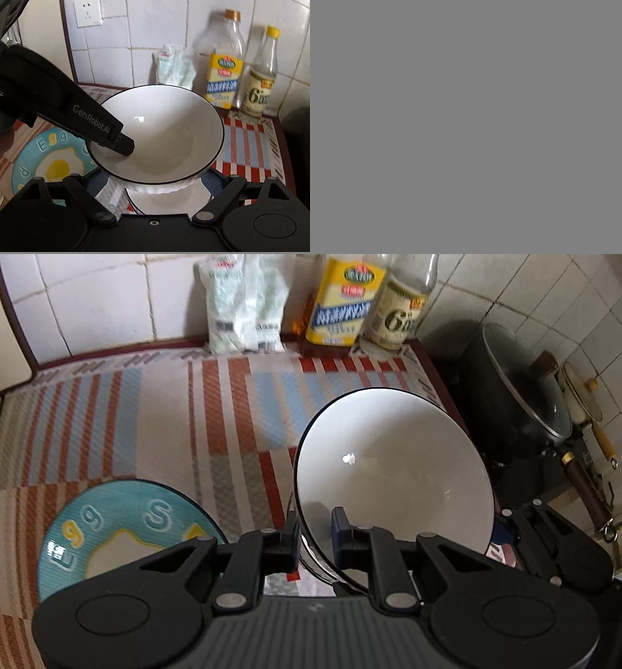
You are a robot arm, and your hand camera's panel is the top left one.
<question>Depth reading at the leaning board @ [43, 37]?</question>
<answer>About 42.8cm</answer>
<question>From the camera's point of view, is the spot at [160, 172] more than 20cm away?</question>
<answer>No</answer>
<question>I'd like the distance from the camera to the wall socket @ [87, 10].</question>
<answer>About 36.5cm</answer>
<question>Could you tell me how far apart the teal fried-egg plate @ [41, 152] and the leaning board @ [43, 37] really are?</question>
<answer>About 40.1cm</answer>
